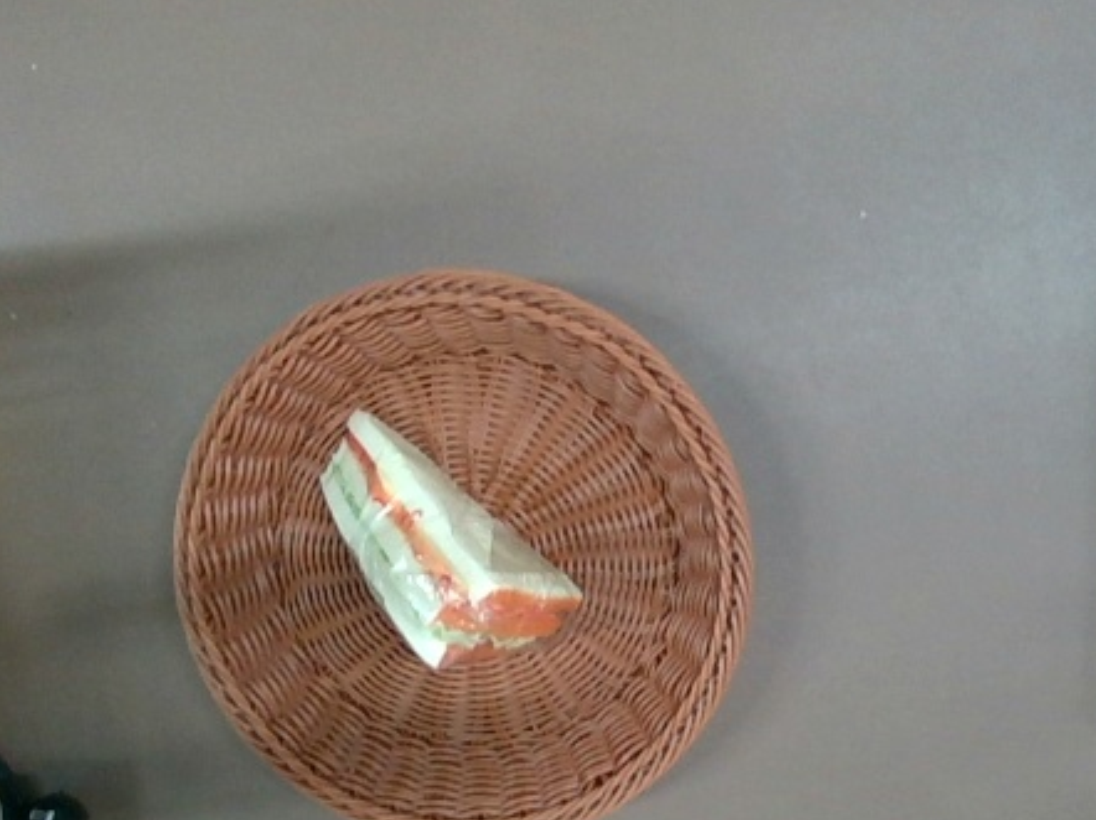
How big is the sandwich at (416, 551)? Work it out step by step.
Actual size ≈ 14.3 cm
Edge pixels: (324, 471), (523, 643)
Size in pixels = √((523 - 324)² + (643 - 471)²) = 263 px
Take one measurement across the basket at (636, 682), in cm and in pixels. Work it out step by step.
Actual size ≈ 29.4 cm
Edge pixels: (174, 557), (750, 557)
Size in pixels = 750 - 174 = 576 px
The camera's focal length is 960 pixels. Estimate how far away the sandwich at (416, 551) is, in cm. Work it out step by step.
Depth = focal length × actual size / size in pixels = 960 × 14.3 / 263 = 52.2 cm
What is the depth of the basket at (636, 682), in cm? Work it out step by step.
Depth = focal length × actual size / size in pixels = 960 × 29.4 / 576 = 49.0 cm
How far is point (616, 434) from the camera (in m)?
0.52
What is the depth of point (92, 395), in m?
0.54
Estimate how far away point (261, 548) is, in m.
0.52
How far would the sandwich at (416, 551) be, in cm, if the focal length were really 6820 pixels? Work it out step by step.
Depth = focal length × actual size / size in pixels = 6820 × 14.3 / 263 = 370.8 cm
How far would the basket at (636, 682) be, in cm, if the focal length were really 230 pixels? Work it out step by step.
Depth = focal length × actual size / size in pixels = 230 × 29.4 / 576 = 11.7 cm
